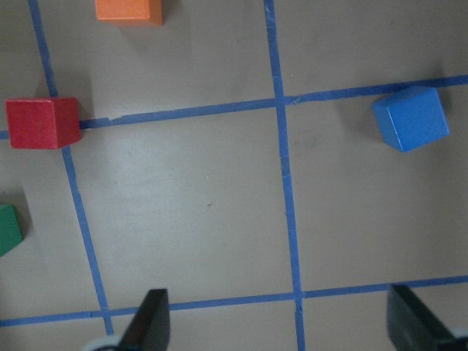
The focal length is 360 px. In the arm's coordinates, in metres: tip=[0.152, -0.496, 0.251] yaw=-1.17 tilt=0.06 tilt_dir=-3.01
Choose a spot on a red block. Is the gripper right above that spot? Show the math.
Red block: pixel (42, 123)
Going straight down, the gripper lands at: (263, 177)
Gap right in the image ≈ -0.219 m
Gap up in the image ≈ 0.070 m
Image right, in the arm's axes = (cos(yaw), sin(yaw)) = (cos(-1.17), sin(-1.17)) = (0.390, -0.921)
Image up, in the arm's axes = (-sin(yaw), cos(yaw)) = (0.921, 0.390)
Move = gap right · image right + gap up · image up = -0.219 · (0.390, -0.921) + 0.070 · (0.921, 0.390) = (-0.021, 0.229) m
Target = tip + move = (0.152, -0.496) + (-0.021, 0.229) = (0.131, -0.267) m
Distance to move = √((-0.021)² + 0.229²) = 0.230 m
Lined up (within 0.02 m)? 0.230 ≥ 0.02, so no
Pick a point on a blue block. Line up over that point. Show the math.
Blue block: pixel (411, 120)
Going straight down, the gripper lands at: (263, 177)
Gap right in the image ≈ 0.142 m
Gap up in the image ≈ 0.065 m
Image right, in the arm's axes = (cos(yaw), sin(yaw)) = (cos(-1.17), sin(-1.17)) = (0.390, -0.921)
Image up, in the arm's axes = (-sin(yaw), cos(yaw)) = (0.921, 0.390)
Move = gap right · image right + gap up · image up = 0.142 · (0.390, -0.921) + 0.065 · (0.921, 0.390) = (0.115, -0.105) m
Target = tip + move = (0.152, -0.496) + (0.115, -0.105) = (0.267, -0.601) m
Distance to move = √(0.115² + (-0.105)²) = 0.156 m
Lined up before moving (within 0.02 m)? 0.156 ≥ 0.02, so no
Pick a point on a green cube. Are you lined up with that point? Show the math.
Green cube: pixel (11, 236)
Going straight down, the gripper lands at: (263, 177)
Gap right in the image ≈ -0.296 m
Gap up in the image ≈ -0.063 m
Image right, in the arm's axes = (cos(yaw), sin(yaw)) = (cos(-1.17), sin(-1.17)) = (0.390, -0.921)
Image up, in the arm's axes = (-sin(yaw), cos(yaw)) = (0.921, 0.390)
Move = gap right · image right + gap up · image up = -0.296 · (0.390, -0.921) + (-0.063) · (0.921, 0.390) = (-0.173, 0.248) m
Target = tip + move = (0.152, -0.496) + (-0.173, 0.248) = (-0.021, -0.248) m
Distance to move = √((-0.173)² + 0.248²) = 0.302 m
Lined up (within 0.02 m)? 0.302 ≥ 0.02, so no
